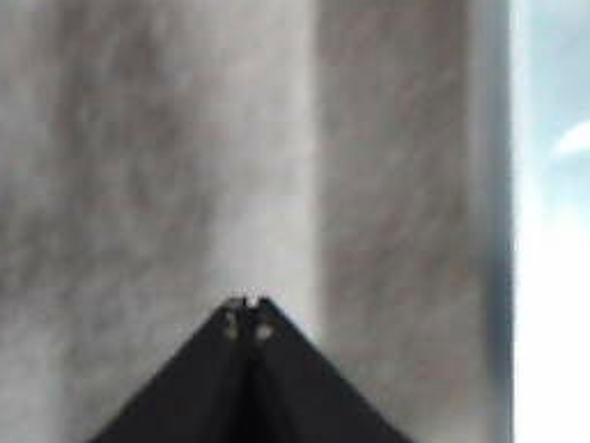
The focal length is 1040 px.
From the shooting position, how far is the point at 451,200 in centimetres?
17.4

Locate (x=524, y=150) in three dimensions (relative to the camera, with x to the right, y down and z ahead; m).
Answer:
(0.035, -0.011, 0.162)

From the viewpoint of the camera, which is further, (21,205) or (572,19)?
(572,19)

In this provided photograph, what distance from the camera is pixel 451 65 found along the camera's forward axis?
0.557 feet

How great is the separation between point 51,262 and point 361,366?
0.182 feet

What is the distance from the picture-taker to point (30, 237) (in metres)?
0.136

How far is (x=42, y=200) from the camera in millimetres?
136

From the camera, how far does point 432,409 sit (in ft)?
0.579

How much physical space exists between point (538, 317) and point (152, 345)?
0.194 feet

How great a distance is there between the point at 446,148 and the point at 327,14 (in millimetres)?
31

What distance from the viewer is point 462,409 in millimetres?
180

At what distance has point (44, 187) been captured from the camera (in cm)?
13.6

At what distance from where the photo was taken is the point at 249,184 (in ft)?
0.504

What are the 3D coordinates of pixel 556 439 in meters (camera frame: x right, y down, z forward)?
(0.039, 0.033, 0.164)

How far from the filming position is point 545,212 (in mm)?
164

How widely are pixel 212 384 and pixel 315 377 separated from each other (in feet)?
0.035

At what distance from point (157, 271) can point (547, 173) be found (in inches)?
2.47

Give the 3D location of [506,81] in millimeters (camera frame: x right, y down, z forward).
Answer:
(33, -22, 163)

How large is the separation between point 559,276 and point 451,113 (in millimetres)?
31

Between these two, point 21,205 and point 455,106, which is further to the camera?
point 455,106
